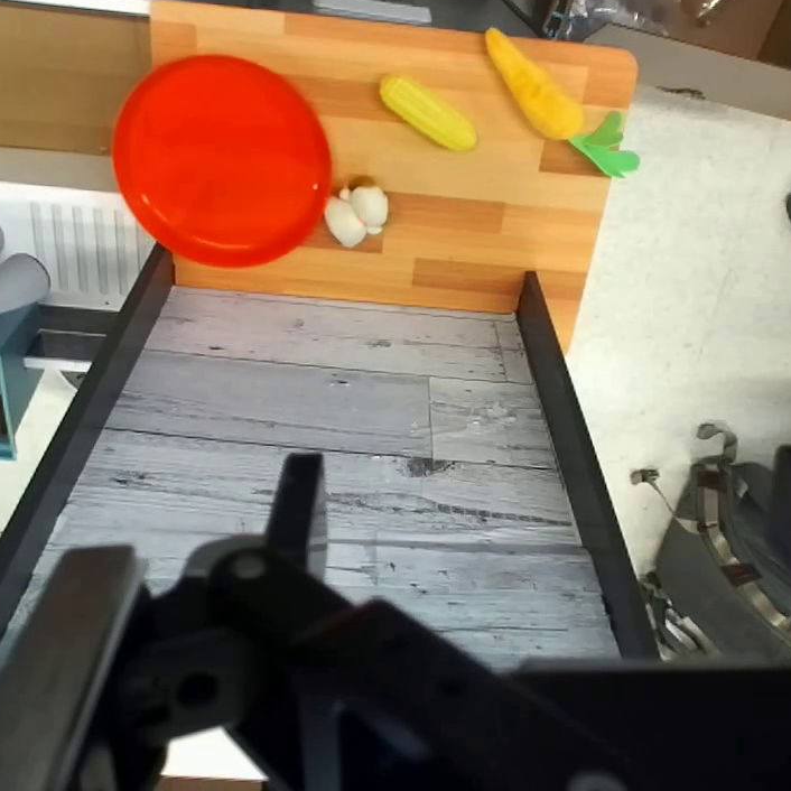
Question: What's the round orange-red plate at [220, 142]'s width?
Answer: Roughly 17.9 cm

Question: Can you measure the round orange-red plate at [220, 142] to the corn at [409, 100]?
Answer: Roughly 16.8 cm

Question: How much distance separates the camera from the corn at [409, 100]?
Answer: Roughly 65.9 cm

